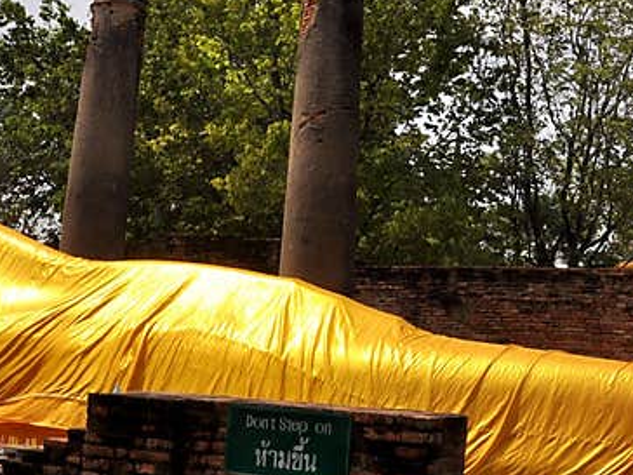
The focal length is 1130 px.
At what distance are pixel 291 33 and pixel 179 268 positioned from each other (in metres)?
7.67

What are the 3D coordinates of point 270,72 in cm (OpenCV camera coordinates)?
(-64, -223, 1550)

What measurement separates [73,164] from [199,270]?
361cm

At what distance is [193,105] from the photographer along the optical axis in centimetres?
1790

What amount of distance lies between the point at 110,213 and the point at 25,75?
973 cm

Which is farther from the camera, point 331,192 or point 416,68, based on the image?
point 416,68

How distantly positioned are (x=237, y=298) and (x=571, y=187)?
9.70 meters

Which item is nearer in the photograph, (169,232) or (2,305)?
(2,305)

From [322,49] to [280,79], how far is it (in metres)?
5.46

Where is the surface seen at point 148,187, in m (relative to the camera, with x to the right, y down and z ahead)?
(-2.60, -0.78, 17.43)

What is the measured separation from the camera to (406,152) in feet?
51.4

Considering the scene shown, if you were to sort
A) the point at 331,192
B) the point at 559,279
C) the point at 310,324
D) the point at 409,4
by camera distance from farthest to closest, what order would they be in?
the point at 409,4 → the point at 559,279 → the point at 331,192 → the point at 310,324

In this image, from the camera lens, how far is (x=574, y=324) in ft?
41.9

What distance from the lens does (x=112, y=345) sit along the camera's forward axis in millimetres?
7627

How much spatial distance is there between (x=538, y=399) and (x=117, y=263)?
337cm

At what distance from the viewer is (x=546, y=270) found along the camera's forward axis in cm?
1284

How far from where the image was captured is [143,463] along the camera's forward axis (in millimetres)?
5089

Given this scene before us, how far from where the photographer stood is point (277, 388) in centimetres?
723

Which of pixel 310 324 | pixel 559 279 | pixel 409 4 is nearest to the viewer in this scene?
pixel 310 324

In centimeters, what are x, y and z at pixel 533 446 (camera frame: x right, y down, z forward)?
(129, 125, 682)

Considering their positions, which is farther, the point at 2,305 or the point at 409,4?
the point at 409,4

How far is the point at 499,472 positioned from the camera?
684 centimetres

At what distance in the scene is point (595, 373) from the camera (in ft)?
22.8
